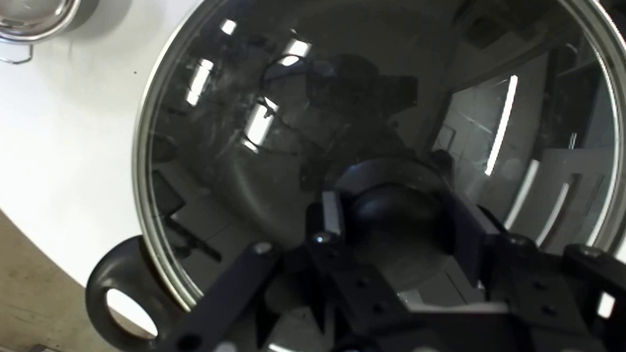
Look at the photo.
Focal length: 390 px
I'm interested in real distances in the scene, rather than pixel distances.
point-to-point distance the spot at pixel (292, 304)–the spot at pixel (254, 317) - 21 millimeters
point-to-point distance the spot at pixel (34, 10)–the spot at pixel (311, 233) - 247 millimeters
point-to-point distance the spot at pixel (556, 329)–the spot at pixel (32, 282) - 1690 millimeters
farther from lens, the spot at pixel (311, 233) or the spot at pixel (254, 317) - the spot at pixel (311, 233)
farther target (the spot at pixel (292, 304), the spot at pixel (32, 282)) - the spot at pixel (32, 282)
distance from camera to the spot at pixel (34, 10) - 255 millimeters
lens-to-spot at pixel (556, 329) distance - 80 millimeters
